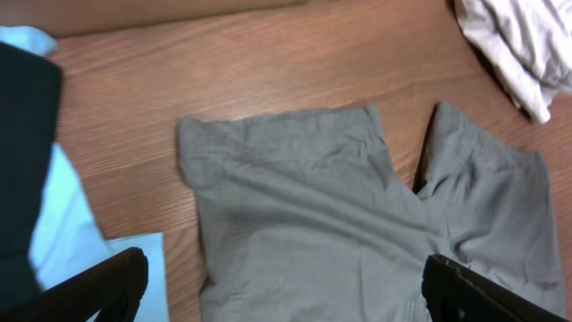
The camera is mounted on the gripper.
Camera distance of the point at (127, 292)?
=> 84 mm.
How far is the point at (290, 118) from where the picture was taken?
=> 396 mm.
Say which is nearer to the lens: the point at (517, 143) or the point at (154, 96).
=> The point at (154, 96).
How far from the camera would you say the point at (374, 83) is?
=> 440 mm.
